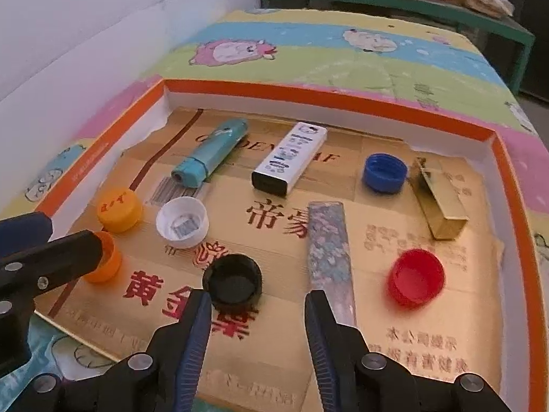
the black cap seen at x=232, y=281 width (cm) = 3.0
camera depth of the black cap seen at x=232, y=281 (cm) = 16.9
